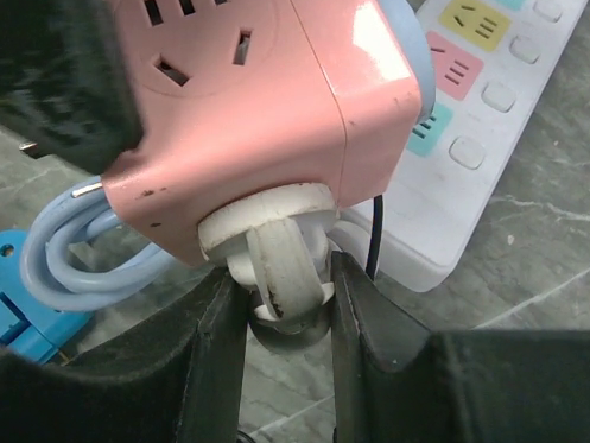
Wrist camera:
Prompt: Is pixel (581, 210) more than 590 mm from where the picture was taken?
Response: No

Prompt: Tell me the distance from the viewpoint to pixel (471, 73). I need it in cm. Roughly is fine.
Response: Approximately 26 cm

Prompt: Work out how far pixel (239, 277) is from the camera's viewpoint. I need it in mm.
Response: Approximately 116 mm

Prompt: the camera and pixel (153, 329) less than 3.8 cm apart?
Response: No

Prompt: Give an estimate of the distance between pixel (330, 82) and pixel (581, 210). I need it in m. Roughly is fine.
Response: Approximately 0.26 m

